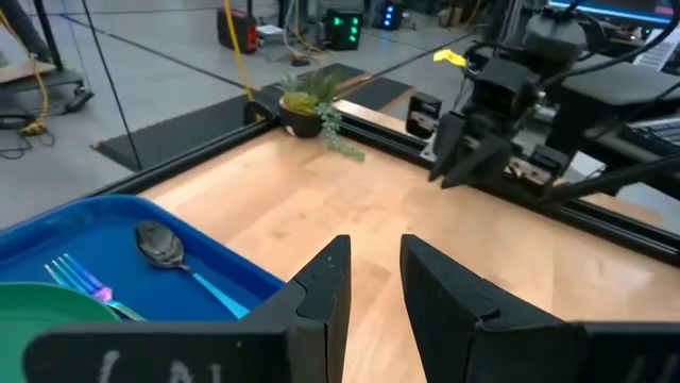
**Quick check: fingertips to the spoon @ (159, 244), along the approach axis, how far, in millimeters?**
240 mm ahead.

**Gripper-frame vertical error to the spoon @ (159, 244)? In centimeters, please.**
You'd move 13 cm down.

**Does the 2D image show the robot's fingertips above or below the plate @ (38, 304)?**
The robot's fingertips appear above the plate @ (38, 304) in the 2D image.

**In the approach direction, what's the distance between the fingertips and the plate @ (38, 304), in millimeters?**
Roughly 145 mm.

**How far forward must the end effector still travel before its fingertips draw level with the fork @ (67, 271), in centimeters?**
About 20 cm.

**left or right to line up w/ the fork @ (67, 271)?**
For the fork @ (67, 271), it's left.

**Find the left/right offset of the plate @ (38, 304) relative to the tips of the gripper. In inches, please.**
11 in left or so.

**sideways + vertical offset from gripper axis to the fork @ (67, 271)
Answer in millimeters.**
Go 286 mm left and 133 mm down.

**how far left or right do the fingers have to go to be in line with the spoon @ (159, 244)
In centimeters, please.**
21 cm left.

